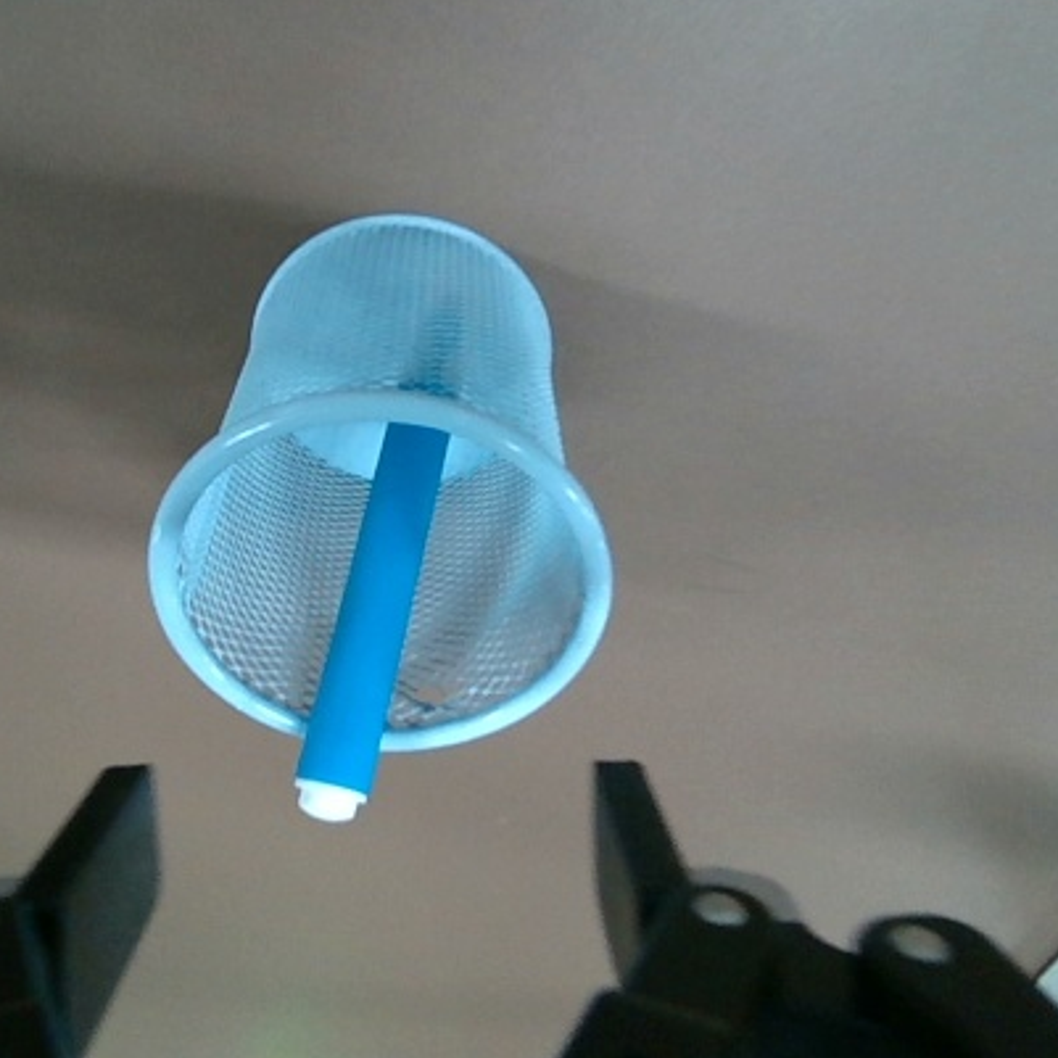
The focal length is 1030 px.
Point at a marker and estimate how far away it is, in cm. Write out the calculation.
Location: (375, 618)
Edges: (339, 615), (406, 630)
Apparent span = sqrt((406 - 339)^2 + (630 - 615)^2) = 69 px
Actual span ≈ 1.4 cm
Distance from the camera = focal length * actual span / apparent span = 1030 * 1.4 / 69 = 20.9 cm
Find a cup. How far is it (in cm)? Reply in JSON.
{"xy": [447, 362], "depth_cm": 20.2}
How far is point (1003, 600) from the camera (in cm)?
31.6
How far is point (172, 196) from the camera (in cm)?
25.6
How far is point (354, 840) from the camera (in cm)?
38.4
